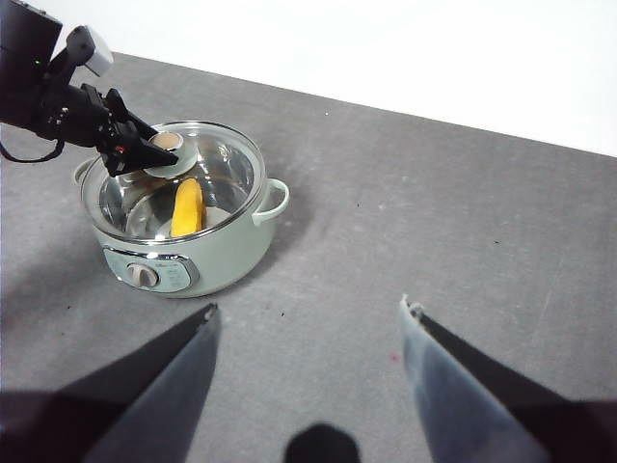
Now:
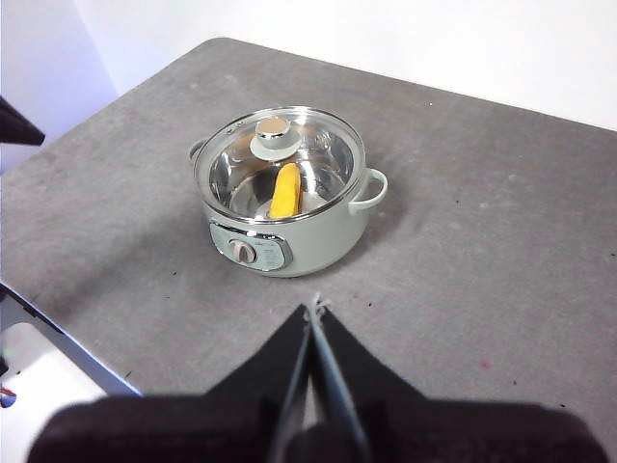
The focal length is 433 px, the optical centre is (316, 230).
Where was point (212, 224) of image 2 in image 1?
[106, 249]
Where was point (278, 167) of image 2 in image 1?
[176, 183]
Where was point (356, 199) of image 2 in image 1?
[259, 210]
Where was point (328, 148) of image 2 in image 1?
[227, 160]
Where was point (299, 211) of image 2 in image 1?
[202, 227]
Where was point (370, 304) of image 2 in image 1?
[283, 313]
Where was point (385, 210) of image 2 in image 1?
[291, 219]
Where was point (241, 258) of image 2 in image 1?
[142, 283]
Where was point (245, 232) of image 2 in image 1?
[144, 255]
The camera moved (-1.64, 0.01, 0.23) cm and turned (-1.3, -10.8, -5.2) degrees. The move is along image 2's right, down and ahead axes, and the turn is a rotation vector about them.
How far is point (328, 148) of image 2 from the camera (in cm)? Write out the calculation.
Same point in image 1: (227, 160)
Lens distortion: small
Corrected for the turn = (227, 160) rotated by (1.3, 10.8, 5.2) degrees = (317, 147)
Disparity in x = 317 − 328 = -11 px
Pixels from centre = 317 − 316 = 1 px
Depth = (focal length × move right − pixels from centre × move ahead) / disparity = (433 × (-1.64) − 1 × 0.23) / (-11) = (-710.12 − 0.23) / (-11) = -710.35 / (-11) = 64.6 cm
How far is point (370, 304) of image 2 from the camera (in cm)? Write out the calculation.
Same point in image 1: (283, 313)
Lens distortion: small
Corrected for the turn = (283, 313) rotated by (1.3, 10.8, 5.2) degrees = (358, 303)
Disparity in x = 358 − 370 = -12 px
Pixels from centre = 358 − 316 = 42 px
Depth = (focal length × move right − pixels from centre × move ahead) / disparity = (433 × (-1.64) − 42 × 0.23) / (-12) = (-710.12 − 9.66) / (-12) = -719.78 / (-12) = 60.0 cm
